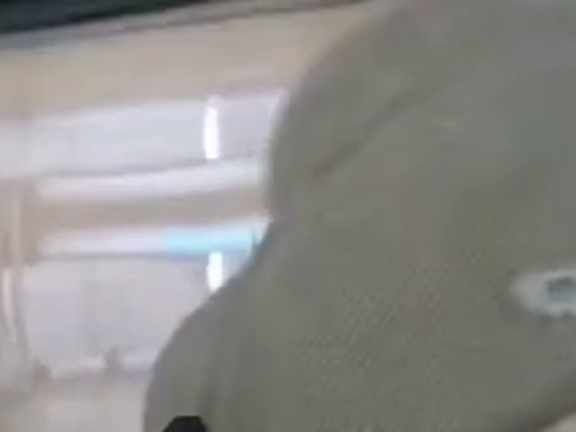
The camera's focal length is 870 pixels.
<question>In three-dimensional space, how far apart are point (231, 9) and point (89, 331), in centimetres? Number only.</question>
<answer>14.6</answer>
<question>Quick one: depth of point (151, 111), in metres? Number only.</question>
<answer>0.364</answer>
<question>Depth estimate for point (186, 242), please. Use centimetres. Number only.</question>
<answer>36.2</answer>
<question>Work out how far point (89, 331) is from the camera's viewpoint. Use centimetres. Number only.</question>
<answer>36.6</answer>
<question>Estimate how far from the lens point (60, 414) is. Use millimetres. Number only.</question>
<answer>366</answer>
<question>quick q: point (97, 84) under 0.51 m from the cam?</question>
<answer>yes</answer>
